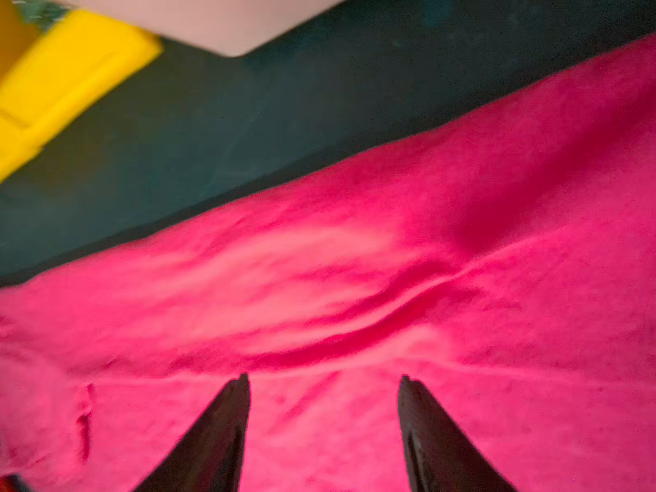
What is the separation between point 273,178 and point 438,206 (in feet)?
0.294

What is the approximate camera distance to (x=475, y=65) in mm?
121

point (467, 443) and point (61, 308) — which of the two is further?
point (61, 308)

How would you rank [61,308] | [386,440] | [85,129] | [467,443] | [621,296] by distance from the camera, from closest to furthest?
[467,443] → [621,296] → [386,440] → [85,129] → [61,308]

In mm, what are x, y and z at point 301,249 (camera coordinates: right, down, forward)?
(-16, 2, 157)

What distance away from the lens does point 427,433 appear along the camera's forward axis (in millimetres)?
80

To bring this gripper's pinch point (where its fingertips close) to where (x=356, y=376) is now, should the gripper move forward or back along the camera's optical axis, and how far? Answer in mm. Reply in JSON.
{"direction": "forward", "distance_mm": 71}

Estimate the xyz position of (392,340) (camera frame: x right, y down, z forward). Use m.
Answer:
(0.034, 0.047, 0.153)

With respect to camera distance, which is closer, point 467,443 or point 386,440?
point 467,443

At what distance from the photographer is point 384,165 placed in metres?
0.137

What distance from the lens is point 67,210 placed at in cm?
21.8

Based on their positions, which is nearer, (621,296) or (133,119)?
(621,296)

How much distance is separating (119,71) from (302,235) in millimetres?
132

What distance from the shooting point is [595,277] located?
0.402ft

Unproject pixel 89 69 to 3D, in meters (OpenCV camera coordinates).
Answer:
(-0.130, -0.090, 0.141)

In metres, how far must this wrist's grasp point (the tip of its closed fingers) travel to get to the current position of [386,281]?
0.071

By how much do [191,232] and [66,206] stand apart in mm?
135

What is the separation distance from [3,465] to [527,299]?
0.612m

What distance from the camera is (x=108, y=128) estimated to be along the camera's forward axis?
0.612 ft

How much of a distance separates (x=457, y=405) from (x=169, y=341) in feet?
0.650

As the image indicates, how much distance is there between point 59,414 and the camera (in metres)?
0.285

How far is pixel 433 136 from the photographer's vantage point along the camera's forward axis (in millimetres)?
129

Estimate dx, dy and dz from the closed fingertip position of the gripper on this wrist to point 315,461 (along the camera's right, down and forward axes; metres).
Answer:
(-0.004, 0.089, 0.096)

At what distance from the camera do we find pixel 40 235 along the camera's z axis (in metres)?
0.237

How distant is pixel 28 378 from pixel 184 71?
36.5 centimetres

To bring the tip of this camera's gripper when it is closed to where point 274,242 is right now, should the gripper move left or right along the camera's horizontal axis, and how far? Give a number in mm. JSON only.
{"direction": "left", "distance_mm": 27}

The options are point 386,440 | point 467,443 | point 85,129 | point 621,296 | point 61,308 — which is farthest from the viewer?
point 61,308
